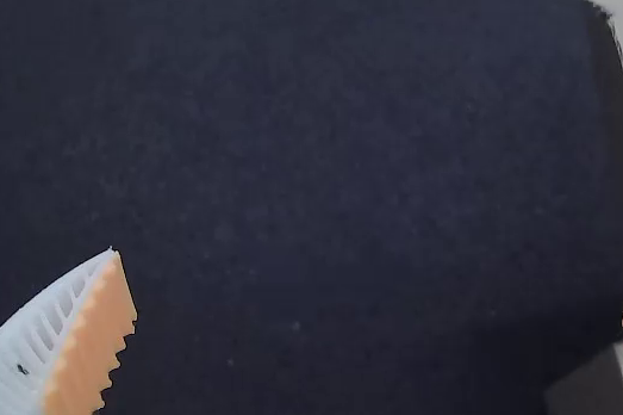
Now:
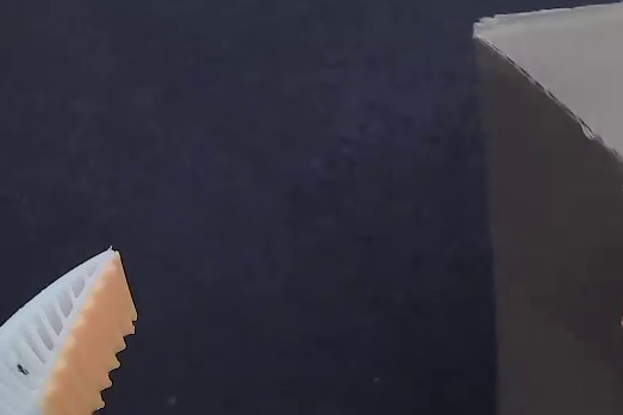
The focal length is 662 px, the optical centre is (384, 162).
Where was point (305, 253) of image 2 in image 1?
[432, 194]
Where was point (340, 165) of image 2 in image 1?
[464, 121]
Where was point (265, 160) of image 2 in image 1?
[395, 111]
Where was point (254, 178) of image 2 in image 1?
[385, 125]
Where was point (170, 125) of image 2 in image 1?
[305, 72]
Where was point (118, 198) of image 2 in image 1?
[251, 133]
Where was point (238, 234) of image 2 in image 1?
[370, 173]
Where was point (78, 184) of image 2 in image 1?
[209, 117]
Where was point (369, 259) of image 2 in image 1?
[490, 204]
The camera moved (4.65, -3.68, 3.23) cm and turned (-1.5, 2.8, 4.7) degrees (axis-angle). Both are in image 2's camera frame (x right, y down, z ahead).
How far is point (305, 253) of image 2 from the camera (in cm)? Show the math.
In image 1: (432, 194)
Lens distortion: small
Corrected for the turn = (432, 194) rotated by (1.5, -2.8, -4.7) degrees = (401, 174)
Disparity in x = 401 − 305 = 96 px
Pixels from centre = 401 − 384 = 17 px
Depth = (focal length × move right − pixels from centre × move ahead) ÷ disparity = (662 × 4.65 − 17 × 3.23) ÷ 96 = (3078.3 − 54.91) ÷ 96 = 3023.39 ÷ 96 = 31.5 cm
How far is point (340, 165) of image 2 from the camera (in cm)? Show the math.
In image 1: (464, 121)
Lens distortion: small
Corrected for the turn = (464, 121) rotated by (1.5, -2.8, -4.7) degrees = (427, 99)
Disparity in x = 427 − 340 = 87 px
Pixels from centre = 427 − 384 = 43 px
Depth = (focal length × move right − pixels from centre × move ahead) ÷ disparity = (662 × 4.65 − 43 × 3.23) ÷ 87 = (3078.3 − 138.89) ÷ 87 = 2939.41 ÷ 87 = 33.8 cm
